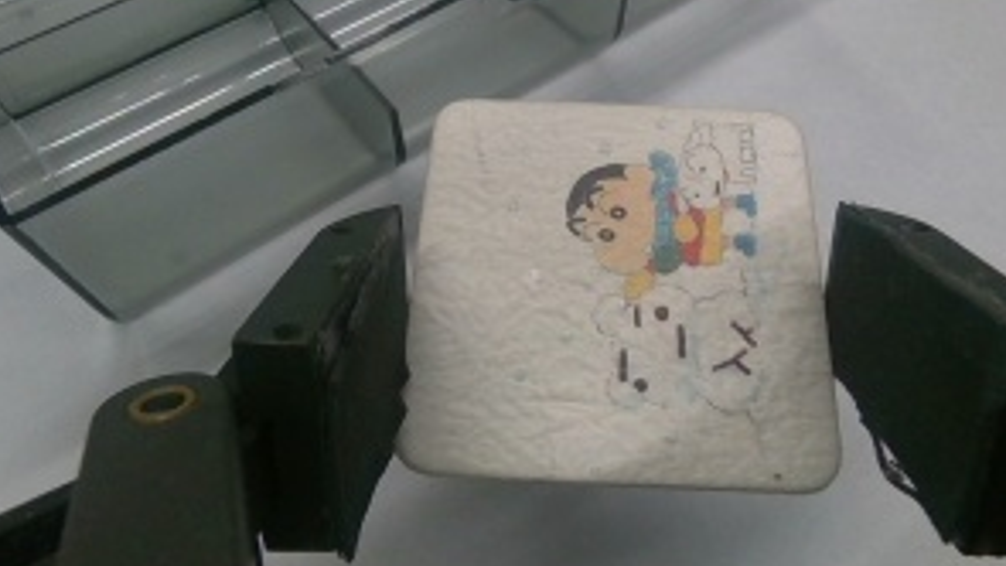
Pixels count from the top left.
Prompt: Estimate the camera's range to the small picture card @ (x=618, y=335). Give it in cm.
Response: Around 9 centimetres.

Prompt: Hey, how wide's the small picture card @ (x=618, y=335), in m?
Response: Roughly 0.05 metres.

